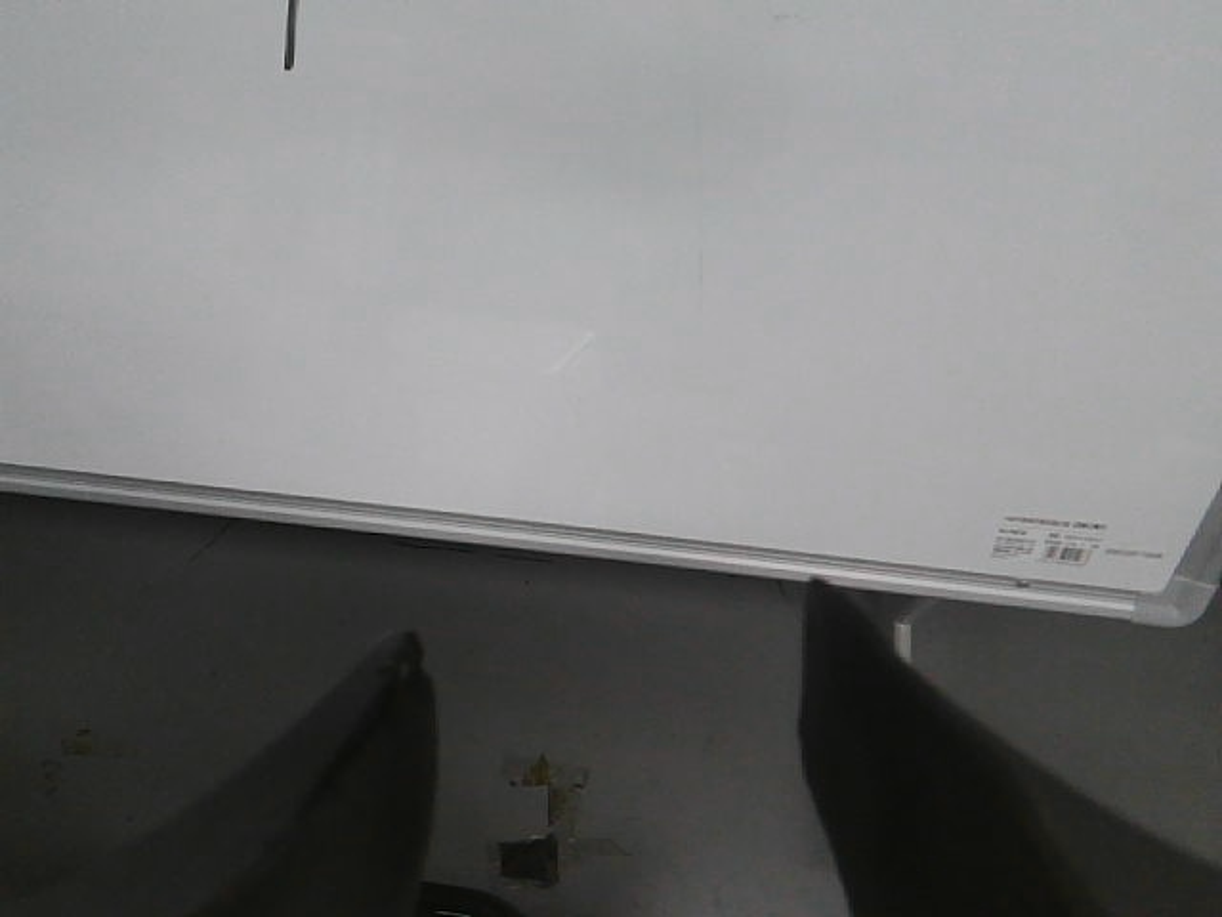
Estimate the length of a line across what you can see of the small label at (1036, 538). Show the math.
True size ~ 4.7 cm
Endpoints: (995, 535), (1101, 544)
Size in the image = sqrt((1101 - 995)**2 + (544 - 535)**2) = 106 px
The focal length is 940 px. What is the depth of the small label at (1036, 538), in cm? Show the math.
Distance = focal length * true size / size in the image = 940 * 4.7 / 106 = 41.7 cm
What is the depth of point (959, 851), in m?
0.07
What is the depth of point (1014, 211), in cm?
35.5
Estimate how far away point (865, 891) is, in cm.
9.4
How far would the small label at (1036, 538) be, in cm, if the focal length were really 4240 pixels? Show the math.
Distance = focal length * true size / size in the image = 4240 * 4.7 / 106 = 188.0 cm
